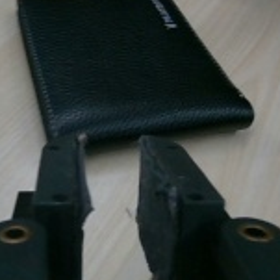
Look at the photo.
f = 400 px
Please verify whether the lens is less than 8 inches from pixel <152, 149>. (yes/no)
yes
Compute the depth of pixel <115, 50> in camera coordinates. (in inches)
8.4 inches
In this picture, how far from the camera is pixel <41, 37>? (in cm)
21.0 centimeters
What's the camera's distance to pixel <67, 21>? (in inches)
8.8 inches
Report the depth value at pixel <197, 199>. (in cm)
7.9 centimeters
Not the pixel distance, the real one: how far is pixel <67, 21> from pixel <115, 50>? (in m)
0.036 meters
